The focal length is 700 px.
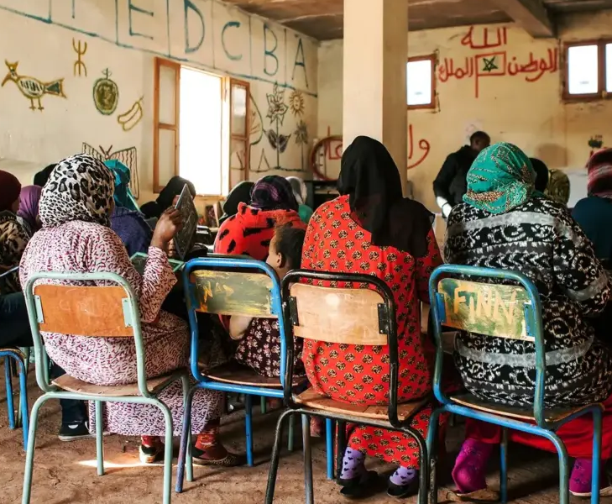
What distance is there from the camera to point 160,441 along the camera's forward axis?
2783 mm

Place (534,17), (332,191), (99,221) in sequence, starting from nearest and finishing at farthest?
(99,221), (534,17), (332,191)

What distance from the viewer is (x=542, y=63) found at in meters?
7.98

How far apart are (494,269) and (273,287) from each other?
0.66 meters

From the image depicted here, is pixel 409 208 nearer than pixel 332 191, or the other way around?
pixel 409 208

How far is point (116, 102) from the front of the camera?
6.14 meters

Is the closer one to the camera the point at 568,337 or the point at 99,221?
the point at 568,337

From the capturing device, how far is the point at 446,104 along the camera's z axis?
8.48 metres

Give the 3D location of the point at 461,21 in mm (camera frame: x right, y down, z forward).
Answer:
(1841, -2733, 8160)

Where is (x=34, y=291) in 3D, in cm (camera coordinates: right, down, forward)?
(-82, 12, 217)

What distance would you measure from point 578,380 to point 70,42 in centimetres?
497

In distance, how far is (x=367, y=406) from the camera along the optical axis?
2.05 meters

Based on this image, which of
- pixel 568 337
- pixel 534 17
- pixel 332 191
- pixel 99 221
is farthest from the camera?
pixel 332 191

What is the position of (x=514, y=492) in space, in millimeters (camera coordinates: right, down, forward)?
(718, 828, 2423)

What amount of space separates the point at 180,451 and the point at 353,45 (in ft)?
7.76

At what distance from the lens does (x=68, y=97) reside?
5688 mm

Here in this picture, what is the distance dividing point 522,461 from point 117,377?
1556mm

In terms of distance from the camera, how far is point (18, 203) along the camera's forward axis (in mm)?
4064

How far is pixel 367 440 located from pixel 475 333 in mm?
584

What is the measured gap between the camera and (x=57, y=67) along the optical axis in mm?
5577

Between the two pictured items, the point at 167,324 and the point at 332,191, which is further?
the point at 332,191

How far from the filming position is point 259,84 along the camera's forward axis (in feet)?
26.7

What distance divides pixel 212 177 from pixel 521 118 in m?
3.64
